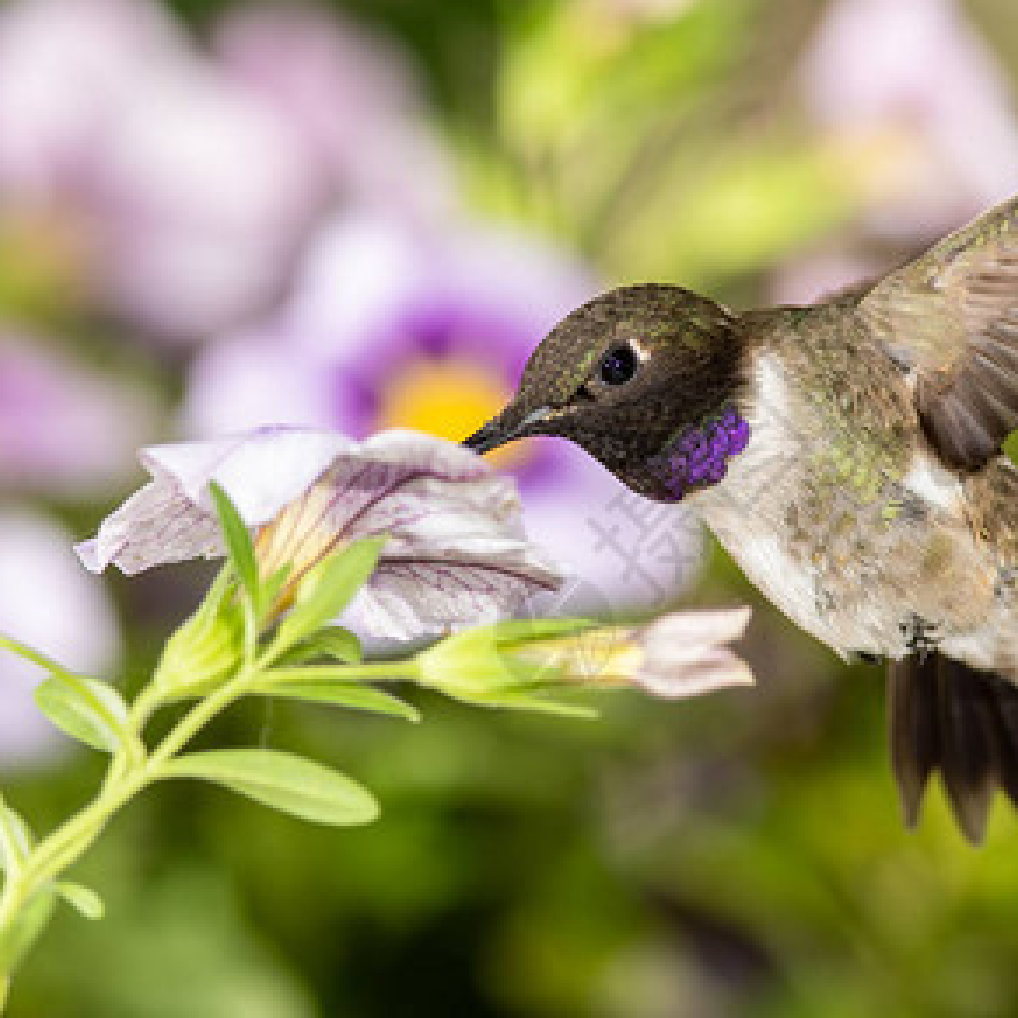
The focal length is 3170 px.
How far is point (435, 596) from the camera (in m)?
0.20
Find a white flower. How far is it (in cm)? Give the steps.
Position in the image: (337, 512)
Endpoints: (138, 491), (557, 575)
Size in pixels = sqrt((557 - 138)**2 + (575 - 491)**2) = 427 px
Actual size ~ 2.6 cm
Distance from the camera = focal length * actual size / size in pixels = 3170 * 2.6 / 427 = 19.3 cm
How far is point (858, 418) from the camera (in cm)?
20.3
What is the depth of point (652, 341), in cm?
18.7
